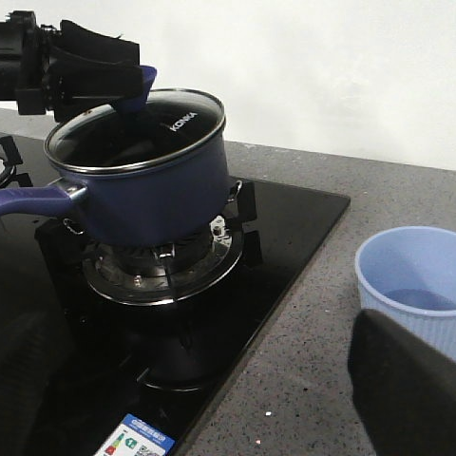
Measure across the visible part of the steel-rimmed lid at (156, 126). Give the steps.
Physical span ≈ 16.1 cm
Opposite edges: (49, 158), (222, 108)
Apparent span = √((222 - 49)² + (158 - 108)²) = 180 px
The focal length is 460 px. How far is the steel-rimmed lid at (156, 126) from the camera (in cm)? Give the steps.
Depth = focal length × physical span / apparent span = 460 × 16.1 / 180 = 41.1 cm
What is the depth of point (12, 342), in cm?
8.9
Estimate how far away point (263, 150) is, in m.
0.687
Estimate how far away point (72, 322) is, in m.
0.444
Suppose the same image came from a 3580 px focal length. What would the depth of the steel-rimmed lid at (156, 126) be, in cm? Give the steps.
Depth = focal length × physical span / apparent span = 3580 × 16.1 / 180 = 320.2 cm
